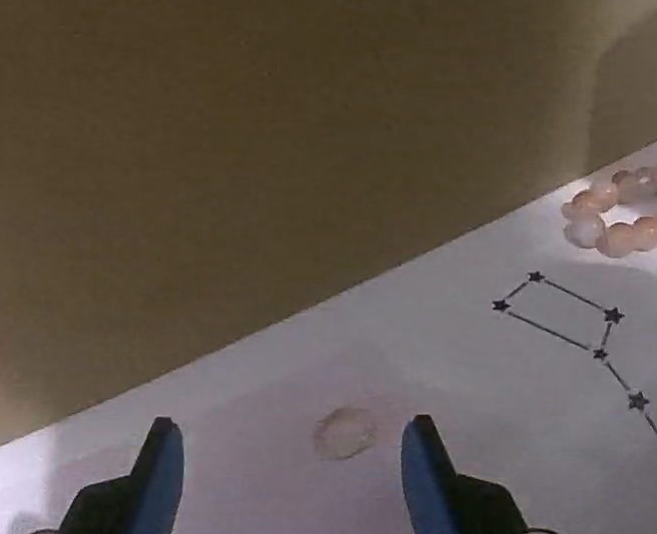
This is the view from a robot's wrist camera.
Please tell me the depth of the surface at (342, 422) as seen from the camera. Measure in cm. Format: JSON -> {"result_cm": 14.8}
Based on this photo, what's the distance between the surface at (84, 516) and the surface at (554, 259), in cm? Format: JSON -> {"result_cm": 14.5}
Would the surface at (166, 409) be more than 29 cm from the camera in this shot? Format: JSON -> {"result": false}
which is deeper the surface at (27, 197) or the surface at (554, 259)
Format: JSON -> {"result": "surface at (554, 259)"}
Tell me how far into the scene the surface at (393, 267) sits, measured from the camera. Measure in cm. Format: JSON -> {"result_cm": 18.0}
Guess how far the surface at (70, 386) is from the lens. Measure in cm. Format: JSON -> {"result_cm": 15.1}
